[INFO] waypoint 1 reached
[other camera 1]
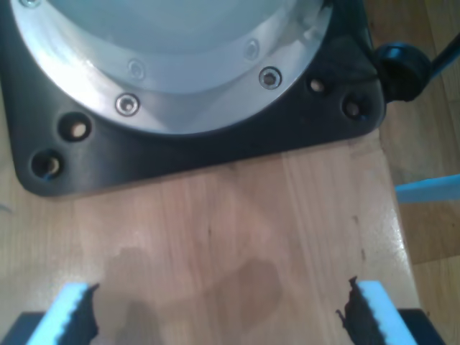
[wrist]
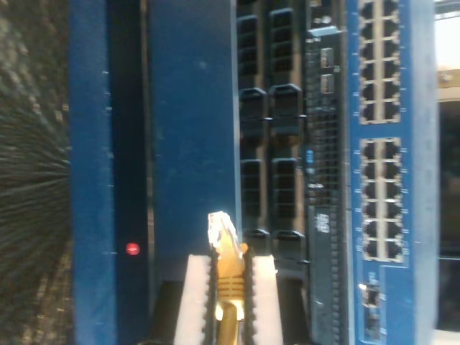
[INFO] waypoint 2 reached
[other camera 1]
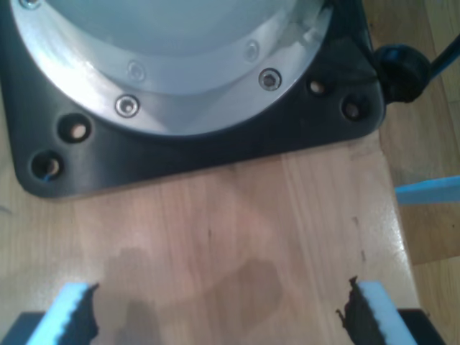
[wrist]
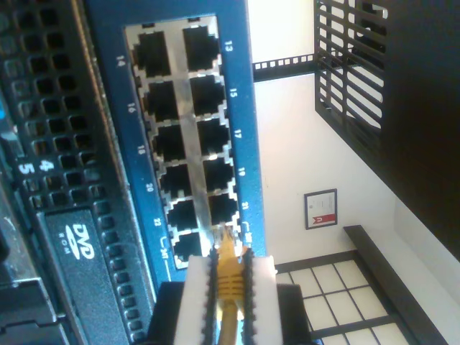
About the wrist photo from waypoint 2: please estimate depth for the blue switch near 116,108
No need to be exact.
approximately 129 millimeters
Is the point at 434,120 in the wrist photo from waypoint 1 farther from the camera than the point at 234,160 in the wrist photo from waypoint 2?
yep
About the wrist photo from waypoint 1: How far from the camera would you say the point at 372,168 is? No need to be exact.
approximately 313 millimeters
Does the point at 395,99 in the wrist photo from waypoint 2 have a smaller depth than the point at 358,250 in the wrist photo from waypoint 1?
nope
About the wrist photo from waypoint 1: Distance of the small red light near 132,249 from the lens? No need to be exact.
approximately 417 millimeters
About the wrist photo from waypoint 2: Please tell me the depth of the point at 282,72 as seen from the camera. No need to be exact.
approximately 892 millimeters
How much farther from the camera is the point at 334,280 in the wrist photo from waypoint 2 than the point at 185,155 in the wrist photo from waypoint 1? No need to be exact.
3695 millimeters
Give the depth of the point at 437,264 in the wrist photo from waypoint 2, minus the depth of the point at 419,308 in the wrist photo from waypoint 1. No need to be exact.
3583 millimeters
